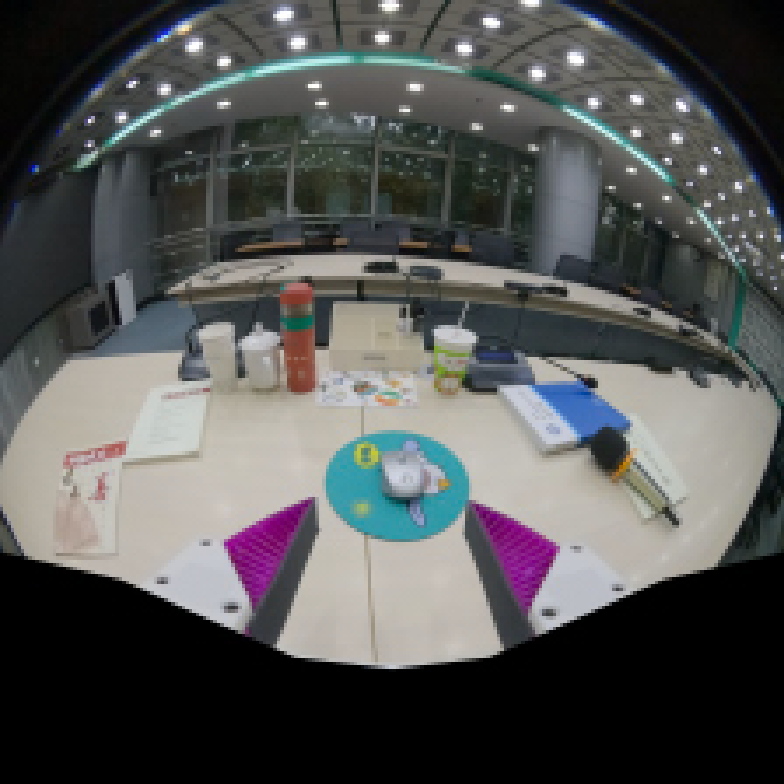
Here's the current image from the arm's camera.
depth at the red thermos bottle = 529 mm
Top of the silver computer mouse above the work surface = 37 mm
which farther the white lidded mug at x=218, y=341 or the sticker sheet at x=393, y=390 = The sticker sheet
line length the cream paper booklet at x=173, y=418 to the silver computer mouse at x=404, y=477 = 476 mm
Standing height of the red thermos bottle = 216 mm
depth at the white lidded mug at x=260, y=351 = 563 mm
